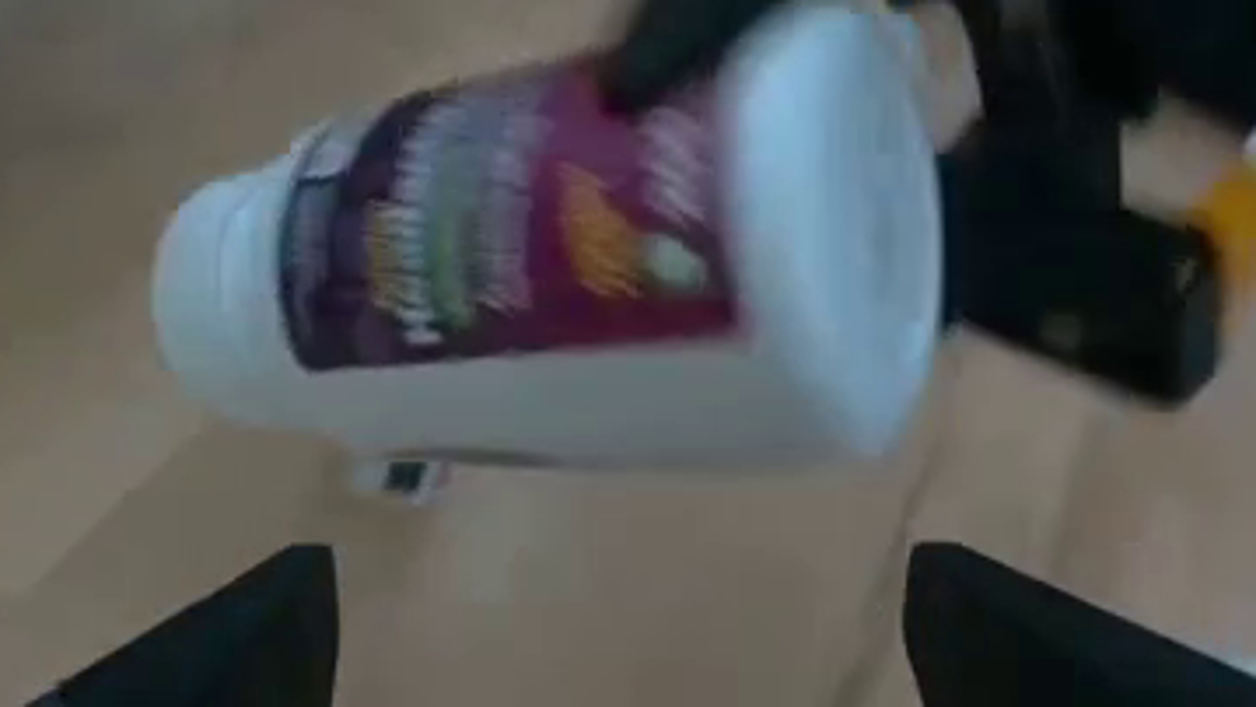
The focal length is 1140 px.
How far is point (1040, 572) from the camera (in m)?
0.36
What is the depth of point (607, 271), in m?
0.15
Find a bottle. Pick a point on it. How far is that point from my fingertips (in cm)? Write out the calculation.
Where the fingertips would meet: at (629, 600), depth ~ 11.0 cm
Bottle: at (533, 281), depth ~ 15.8 cm
Forward = object depth - fingertip depth = 15.8 - 11.0 = 4.8 cm
Right of the fingertips ~ -0.9 cm
Down from the fingertips ~ -3.6 cm
Straight-line distance = sqrt(forward**2 + right**2 + down**2) = sqrt(4.8**2 + (-0.9)**2 + (-3.6)**2) = 6.1 cm
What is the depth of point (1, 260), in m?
0.34
